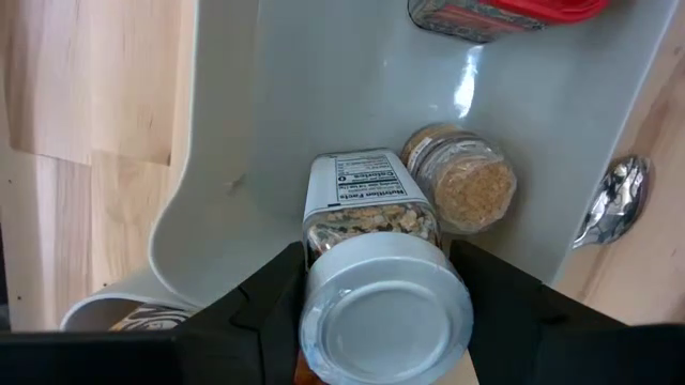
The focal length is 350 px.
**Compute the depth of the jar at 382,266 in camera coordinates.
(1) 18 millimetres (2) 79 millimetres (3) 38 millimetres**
2

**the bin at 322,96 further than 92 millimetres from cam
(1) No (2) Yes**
2

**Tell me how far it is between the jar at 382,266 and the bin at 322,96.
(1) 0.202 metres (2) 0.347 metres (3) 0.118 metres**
3

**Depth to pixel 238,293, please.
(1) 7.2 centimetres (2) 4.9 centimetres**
1

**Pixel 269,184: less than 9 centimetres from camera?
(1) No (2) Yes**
1

